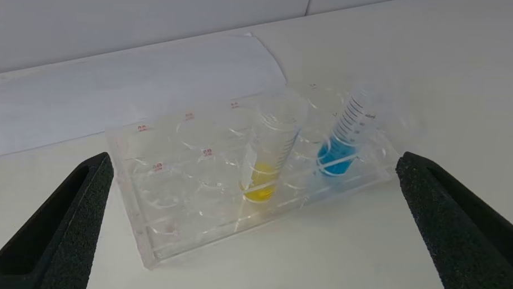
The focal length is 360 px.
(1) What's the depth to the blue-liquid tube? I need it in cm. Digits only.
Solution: 25.4
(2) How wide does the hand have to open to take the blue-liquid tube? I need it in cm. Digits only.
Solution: 2.4
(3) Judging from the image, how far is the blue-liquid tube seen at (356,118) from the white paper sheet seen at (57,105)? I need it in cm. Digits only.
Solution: 28.2
